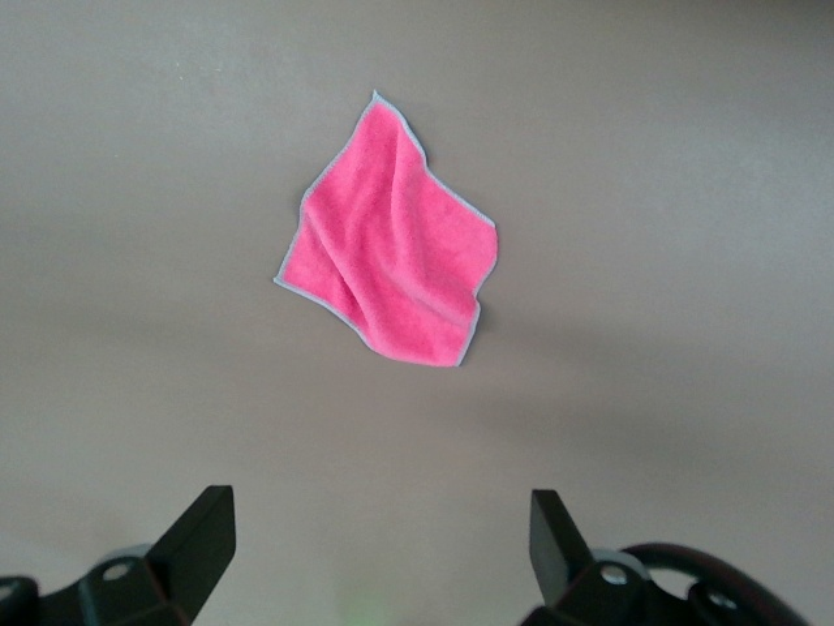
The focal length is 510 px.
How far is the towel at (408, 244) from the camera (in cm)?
53.3
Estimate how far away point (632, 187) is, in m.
0.510
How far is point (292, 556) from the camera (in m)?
0.630
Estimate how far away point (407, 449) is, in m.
0.588
